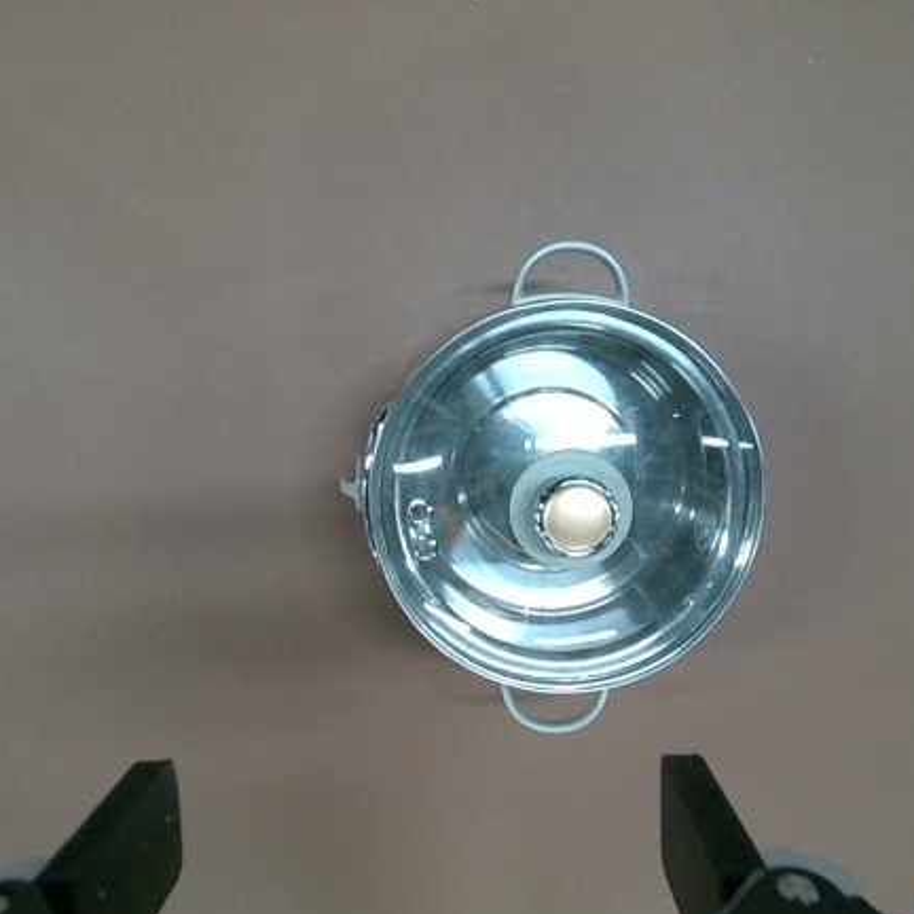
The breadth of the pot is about 24.1 centimetres.
